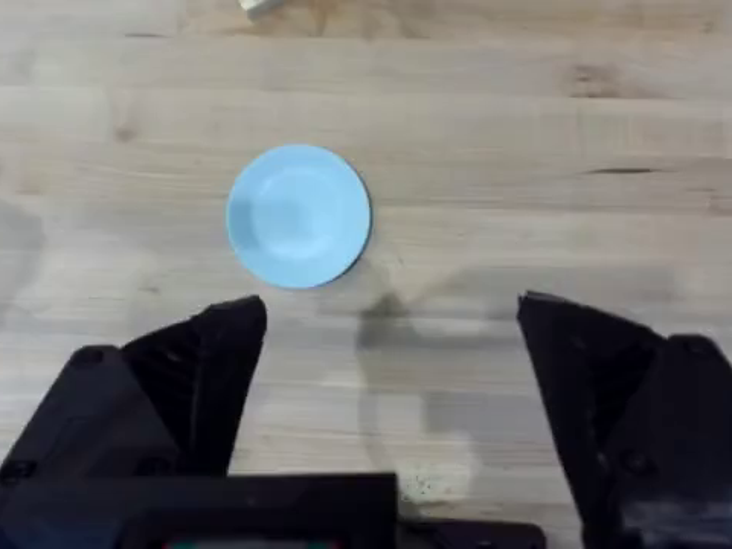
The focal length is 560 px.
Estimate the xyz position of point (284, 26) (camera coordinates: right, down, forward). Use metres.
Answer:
(-0.067, -0.205, 0.460)

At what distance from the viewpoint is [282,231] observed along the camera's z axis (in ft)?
1.48

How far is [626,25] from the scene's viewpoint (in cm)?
43.6

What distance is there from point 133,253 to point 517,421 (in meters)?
0.34

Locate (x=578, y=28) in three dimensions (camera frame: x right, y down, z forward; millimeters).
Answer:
(171, -198, 439)

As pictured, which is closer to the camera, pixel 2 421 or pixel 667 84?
pixel 667 84

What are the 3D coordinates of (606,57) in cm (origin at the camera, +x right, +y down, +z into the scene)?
(19.2, -17.4, 43.7)

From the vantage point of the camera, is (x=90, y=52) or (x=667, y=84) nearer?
(x=667, y=84)

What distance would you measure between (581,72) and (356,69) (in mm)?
182

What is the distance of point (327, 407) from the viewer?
0.45m

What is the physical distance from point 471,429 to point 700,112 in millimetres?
310

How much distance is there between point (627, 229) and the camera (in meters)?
0.43

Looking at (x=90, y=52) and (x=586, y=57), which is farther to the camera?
(x=90, y=52)

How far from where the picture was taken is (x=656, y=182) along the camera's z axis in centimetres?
43.1

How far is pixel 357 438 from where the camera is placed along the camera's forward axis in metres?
0.44

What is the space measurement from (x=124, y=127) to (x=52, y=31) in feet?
0.34

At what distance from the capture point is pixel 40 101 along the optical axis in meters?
0.47

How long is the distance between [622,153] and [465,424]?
248 mm

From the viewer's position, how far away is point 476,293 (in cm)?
44.0

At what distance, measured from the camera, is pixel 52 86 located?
475 mm

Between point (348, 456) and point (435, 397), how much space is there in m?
0.08
